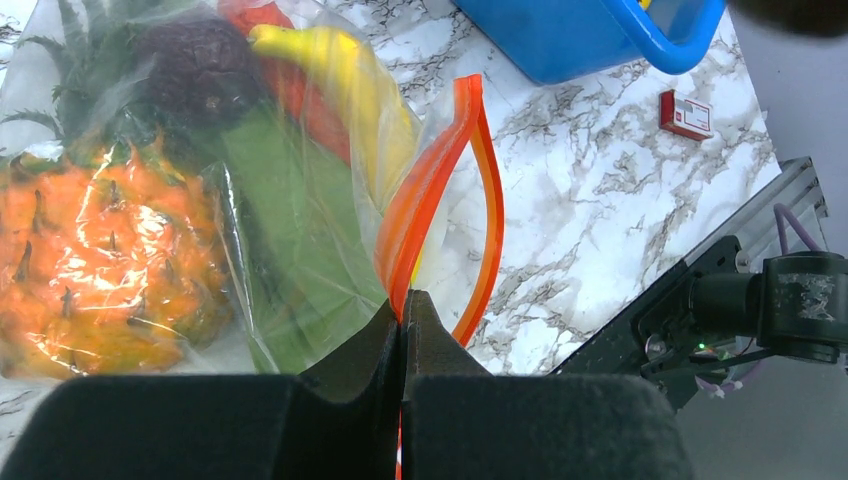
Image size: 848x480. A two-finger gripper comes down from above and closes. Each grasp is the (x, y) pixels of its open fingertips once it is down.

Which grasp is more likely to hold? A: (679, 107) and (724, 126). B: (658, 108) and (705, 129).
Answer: B

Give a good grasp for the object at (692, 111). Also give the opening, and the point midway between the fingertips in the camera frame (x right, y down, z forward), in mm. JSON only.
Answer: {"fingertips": [[683, 87], [688, 153]], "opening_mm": 74, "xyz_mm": [284, -138, 473]}

